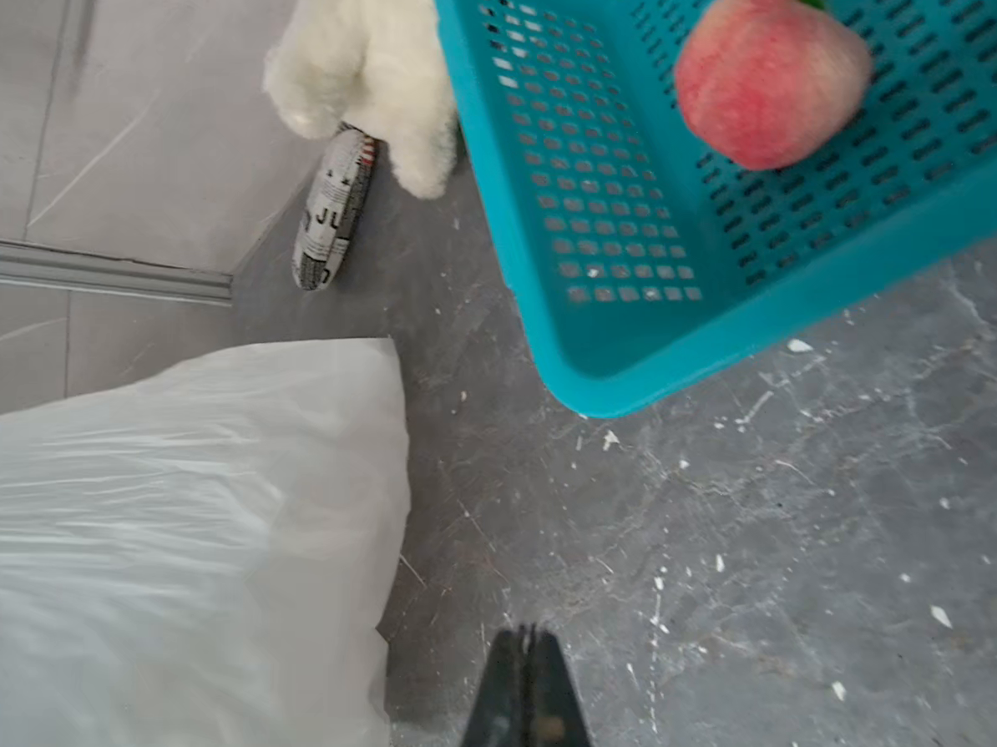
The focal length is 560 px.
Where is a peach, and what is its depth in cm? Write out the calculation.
Position in the image: (772, 70)
Edge pixels: (701, 19), (834, 134)
Apparent size = √((834 - 701)² + (134 - 19)²) = 176 px
True size ≈ 6.4 cm
Depth = focal length × true size / apparent size = 560 × 6.4 / 176 = 20.4 cm
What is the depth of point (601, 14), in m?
0.32
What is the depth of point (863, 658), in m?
0.22
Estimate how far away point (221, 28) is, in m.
0.47
